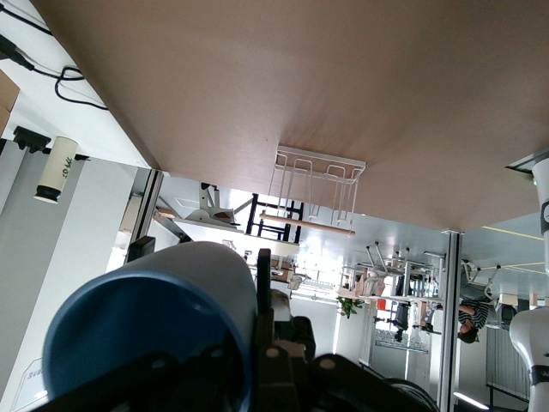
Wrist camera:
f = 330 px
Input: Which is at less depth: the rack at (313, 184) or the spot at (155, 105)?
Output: spot at (155, 105)
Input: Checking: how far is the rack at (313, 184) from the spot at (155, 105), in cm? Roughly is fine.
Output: 54
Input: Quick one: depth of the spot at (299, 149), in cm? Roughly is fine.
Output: 87
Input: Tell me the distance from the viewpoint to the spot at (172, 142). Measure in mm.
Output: 982
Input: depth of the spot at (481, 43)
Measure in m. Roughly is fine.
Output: 0.44
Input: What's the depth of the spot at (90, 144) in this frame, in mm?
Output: 1134
